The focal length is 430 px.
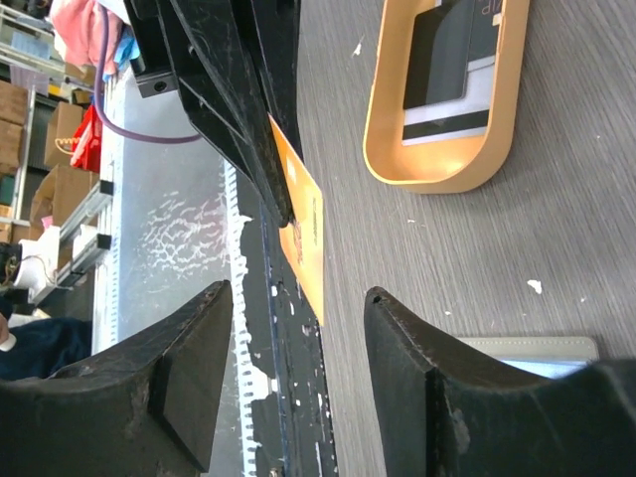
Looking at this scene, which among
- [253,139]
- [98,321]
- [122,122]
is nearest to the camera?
[253,139]

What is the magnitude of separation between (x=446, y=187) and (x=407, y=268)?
2.90 inches

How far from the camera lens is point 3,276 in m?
0.943

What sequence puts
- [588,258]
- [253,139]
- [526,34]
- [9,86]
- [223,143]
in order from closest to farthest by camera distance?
1. [253,139]
2. [223,143]
3. [588,258]
4. [526,34]
5. [9,86]

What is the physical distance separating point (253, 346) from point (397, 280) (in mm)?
189

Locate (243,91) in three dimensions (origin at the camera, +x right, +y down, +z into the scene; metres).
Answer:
(-0.027, -0.054, 0.157)

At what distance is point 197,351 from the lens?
0.102 m

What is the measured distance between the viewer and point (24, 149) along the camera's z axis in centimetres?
351.1

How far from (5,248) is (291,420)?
905 millimetres

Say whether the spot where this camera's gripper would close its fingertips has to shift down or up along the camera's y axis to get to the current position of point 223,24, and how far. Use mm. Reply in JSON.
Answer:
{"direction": "up", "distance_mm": 94}

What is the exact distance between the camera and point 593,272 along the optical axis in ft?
0.829

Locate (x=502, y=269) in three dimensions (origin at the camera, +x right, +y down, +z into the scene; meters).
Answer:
(0.123, 0.021, 0.290)

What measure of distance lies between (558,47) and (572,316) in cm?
17.6

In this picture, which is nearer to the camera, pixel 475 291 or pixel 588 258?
pixel 588 258

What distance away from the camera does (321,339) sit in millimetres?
394

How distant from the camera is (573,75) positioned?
10.98 inches

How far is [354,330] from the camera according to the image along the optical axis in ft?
1.211

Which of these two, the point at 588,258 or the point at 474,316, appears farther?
the point at 474,316

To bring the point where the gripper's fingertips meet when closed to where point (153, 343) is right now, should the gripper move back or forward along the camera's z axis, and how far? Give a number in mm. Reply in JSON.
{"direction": "back", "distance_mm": 57}

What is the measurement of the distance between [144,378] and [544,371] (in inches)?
9.82

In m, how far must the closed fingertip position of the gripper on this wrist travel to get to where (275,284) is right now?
0.306

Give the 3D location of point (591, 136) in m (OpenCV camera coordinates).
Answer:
(0.167, -0.062, 0.265)

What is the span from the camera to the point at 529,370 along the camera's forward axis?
257mm

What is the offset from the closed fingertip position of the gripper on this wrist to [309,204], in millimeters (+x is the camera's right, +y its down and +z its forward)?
(4, -32, 8)

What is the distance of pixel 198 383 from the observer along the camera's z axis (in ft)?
0.339

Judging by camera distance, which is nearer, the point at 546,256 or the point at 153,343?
the point at 153,343

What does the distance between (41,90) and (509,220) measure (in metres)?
4.488
